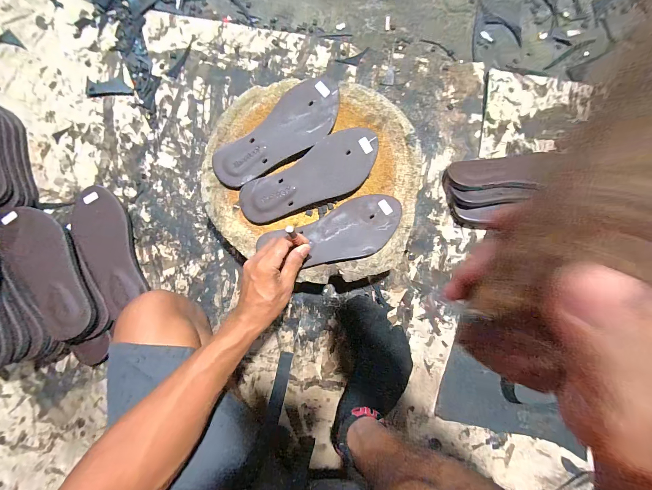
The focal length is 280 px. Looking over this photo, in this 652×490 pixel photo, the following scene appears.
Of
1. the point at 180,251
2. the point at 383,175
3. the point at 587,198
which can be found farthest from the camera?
the point at 180,251

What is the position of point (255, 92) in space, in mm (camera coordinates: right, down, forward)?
(-120, -258, 473)

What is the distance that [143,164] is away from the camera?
0.547 metres

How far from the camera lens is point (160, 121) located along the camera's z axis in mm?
554

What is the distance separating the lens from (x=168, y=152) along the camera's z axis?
55.1 cm

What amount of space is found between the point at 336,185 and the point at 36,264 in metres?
0.525

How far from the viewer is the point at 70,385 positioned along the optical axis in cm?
50.7

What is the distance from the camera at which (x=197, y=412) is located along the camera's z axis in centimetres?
30.4

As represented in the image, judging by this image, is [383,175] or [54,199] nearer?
[383,175]

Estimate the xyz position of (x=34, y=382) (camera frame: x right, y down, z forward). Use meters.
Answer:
(-0.531, 0.249, 0.507)

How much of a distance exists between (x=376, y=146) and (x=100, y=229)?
0.516 metres

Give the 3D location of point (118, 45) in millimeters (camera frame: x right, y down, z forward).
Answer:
(-426, -409, 572)

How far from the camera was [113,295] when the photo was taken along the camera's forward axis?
19.61 inches

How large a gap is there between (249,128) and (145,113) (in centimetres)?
24.9

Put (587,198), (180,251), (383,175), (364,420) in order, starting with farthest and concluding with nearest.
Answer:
(180,251) > (383,175) > (364,420) > (587,198)

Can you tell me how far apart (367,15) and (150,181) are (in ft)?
1.822

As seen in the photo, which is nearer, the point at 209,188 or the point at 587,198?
the point at 587,198

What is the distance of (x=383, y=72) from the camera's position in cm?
56.7

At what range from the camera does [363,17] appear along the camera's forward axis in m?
0.576

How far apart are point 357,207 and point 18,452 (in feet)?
2.457

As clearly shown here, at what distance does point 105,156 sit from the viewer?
21.75 inches

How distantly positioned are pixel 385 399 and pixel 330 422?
109 mm

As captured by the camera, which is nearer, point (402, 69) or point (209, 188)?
point (209, 188)
